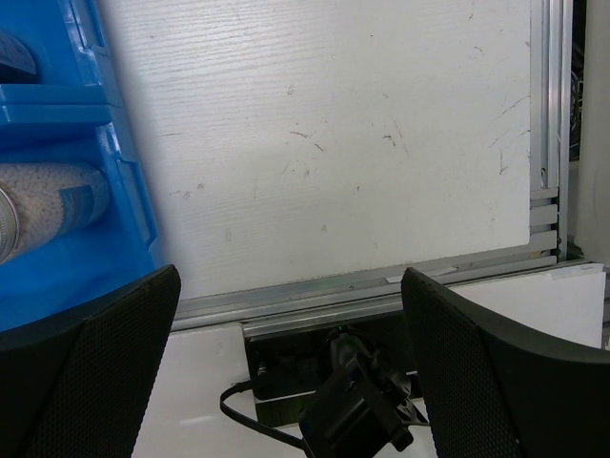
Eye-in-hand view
Measure how far the blue plastic three-compartment bin near [67, 118] is from the gripper's fingertips.
A. 13 inches
B. 8 inches
Answer:
B. 8 inches
